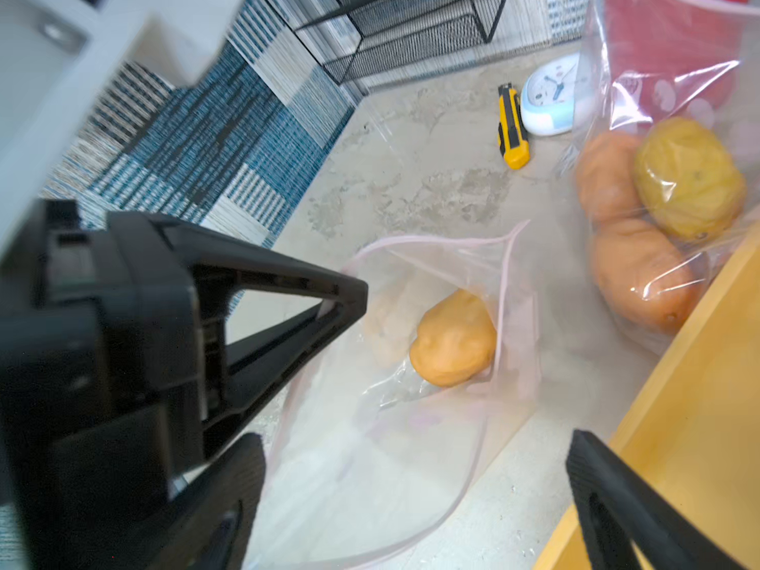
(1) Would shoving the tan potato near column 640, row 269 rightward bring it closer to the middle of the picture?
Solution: No.
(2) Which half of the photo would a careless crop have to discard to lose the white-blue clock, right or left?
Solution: Right.
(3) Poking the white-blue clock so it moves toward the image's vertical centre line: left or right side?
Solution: Right.
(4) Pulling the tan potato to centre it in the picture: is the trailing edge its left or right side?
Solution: Right.
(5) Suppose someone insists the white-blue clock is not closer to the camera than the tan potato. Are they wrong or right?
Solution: Right.
